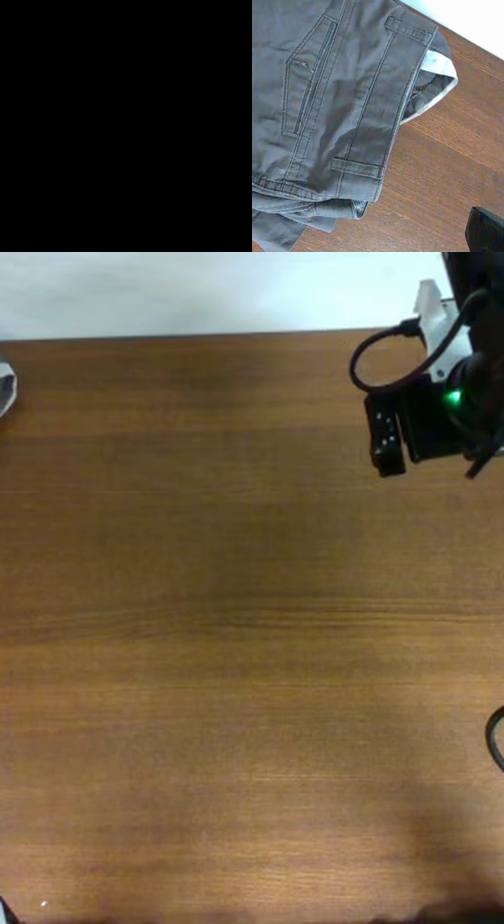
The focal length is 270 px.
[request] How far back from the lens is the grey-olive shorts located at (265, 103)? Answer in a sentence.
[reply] The grey-olive shorts located at (265, 103) has a depth from the camera of 9.4 inches.
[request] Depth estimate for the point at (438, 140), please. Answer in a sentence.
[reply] From the viewpoint of this photo, the point at (438, 140) is 13.7 inches away.
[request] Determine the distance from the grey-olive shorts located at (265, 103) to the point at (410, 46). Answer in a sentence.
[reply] The grey-olive shorts located at (265, 103) and the point at (410, 46) sit about 6.0 inches from each other.
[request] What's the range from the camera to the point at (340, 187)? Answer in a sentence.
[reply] In camera coordinates, the point at (340, 187) has a depth of 9.4 inches.
